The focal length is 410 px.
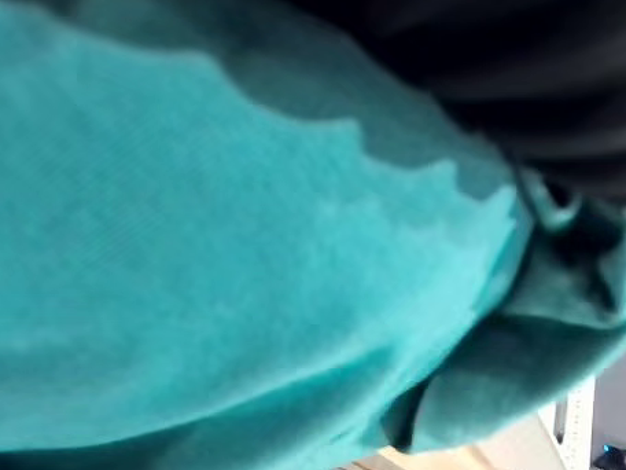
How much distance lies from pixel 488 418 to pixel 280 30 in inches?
3.50

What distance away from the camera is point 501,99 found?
65mm

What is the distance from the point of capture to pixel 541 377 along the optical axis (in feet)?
0.27

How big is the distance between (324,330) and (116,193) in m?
0.04

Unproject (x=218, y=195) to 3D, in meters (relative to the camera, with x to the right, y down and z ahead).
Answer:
(-0.014, -0.006, 0.065)

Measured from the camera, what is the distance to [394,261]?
71 millimetres

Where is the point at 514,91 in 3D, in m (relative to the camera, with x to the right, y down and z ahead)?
(0.031, -0.022, 0.063)

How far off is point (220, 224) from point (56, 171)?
2.8 centimetres

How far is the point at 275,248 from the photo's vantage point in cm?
6.7

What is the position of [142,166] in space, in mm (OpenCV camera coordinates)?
(-25, -10, 65)

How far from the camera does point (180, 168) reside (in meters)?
0.06

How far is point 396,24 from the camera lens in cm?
6.3

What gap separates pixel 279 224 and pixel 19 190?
0.04 metres

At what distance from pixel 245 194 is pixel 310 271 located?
0.02 meters

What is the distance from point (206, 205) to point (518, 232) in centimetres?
6.0

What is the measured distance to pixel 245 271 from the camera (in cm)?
6.8

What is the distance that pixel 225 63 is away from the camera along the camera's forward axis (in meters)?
0.07

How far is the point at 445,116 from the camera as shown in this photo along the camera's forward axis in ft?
0.23
